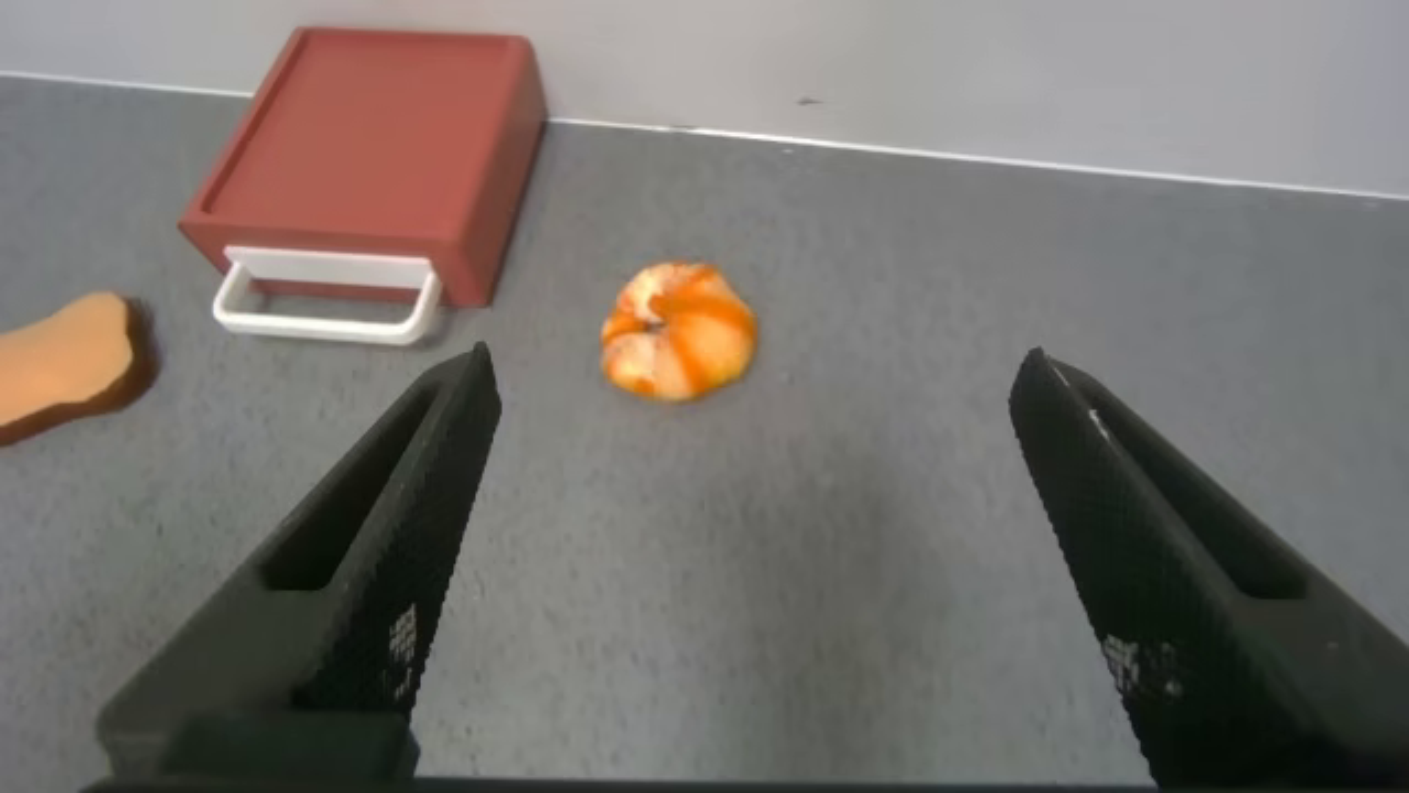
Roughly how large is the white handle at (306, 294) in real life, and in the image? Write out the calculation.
Actual size ≈ 15.6 cm
Endpoints: (218, 289), (437, 303)
Size in pixels = sqrt((437 - 218)^2 + (303 - 289)^2) = 219 px
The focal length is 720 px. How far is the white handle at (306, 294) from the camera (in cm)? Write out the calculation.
Distance from the camera = focal length * actual size / size in pixels = 720 * 15.6 / 219 = 51.3 cm
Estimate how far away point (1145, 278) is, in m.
0.532
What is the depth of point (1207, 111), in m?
0.532
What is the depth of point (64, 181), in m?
0.609
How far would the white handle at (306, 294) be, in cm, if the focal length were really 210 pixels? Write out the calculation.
Distance from the camera = focal length * actual size / size in pixels = 210 * 15.6 / 219 = 15.0 cm
